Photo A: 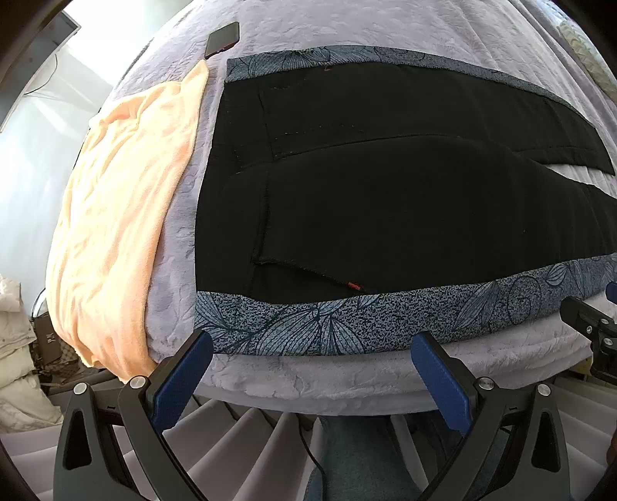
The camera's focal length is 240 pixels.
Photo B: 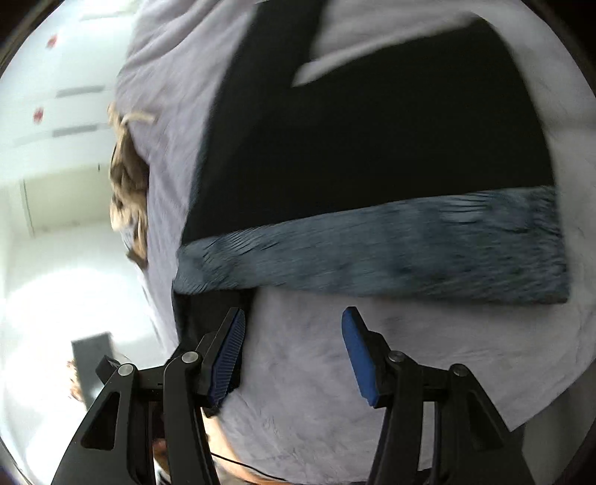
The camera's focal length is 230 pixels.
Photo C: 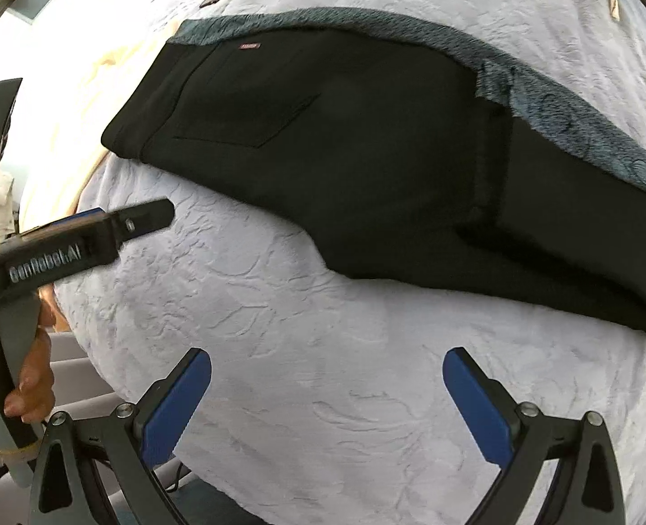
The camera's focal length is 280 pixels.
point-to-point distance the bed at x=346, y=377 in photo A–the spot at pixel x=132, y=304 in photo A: 300 mm.
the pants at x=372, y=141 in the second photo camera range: 123 mm.
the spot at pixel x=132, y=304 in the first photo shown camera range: 268 mm.
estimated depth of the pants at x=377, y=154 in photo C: 158 mm.
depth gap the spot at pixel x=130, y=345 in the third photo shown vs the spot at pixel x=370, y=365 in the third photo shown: 43 mm.
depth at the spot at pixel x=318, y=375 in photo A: 220 mm.
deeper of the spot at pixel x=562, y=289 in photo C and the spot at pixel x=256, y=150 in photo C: The spot at pixel x=256, y=150 in photo C.
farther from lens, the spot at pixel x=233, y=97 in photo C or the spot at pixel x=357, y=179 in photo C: The spot at pixel x=233, y=97 in photo C.
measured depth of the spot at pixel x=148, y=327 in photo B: 1616 mm.
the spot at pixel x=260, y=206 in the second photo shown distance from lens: 180 mm.
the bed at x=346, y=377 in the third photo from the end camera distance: 216 mm.
